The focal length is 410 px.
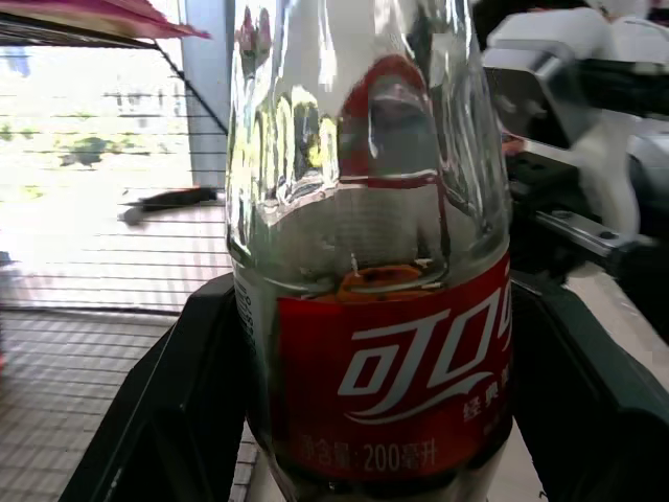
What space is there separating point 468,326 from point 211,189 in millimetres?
602

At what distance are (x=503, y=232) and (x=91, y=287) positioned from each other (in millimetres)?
394

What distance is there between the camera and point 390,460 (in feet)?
0.204

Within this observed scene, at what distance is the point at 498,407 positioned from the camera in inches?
2.67

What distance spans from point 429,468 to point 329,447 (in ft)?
0.051

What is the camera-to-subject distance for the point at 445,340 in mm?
60

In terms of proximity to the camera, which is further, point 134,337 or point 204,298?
point 134,337

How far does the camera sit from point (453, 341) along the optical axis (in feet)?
0.200

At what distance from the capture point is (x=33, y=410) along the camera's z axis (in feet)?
0.795

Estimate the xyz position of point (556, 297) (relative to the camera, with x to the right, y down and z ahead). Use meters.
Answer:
(0.039, 0.008, 0.072)

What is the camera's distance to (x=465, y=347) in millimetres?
62

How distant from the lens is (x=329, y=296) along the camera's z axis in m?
0.060

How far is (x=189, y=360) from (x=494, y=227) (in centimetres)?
5.1

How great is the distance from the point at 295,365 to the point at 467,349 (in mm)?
26

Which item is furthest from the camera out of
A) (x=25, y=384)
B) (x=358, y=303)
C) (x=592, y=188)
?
(x=25, y=384)

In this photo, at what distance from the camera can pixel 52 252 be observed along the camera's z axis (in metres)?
0.431

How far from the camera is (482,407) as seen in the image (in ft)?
0.213

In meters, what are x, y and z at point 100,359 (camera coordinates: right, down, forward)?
(-0.163, 0.074, 0.287)

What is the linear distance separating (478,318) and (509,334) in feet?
0.036

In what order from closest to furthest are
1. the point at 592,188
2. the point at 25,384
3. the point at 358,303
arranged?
1. the point at 358,303
2. the point at 592,188
3. the point at 25,384

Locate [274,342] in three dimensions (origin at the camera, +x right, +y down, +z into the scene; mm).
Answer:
(-9, 14, 64)

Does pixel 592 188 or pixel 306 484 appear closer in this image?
pixel 306 484
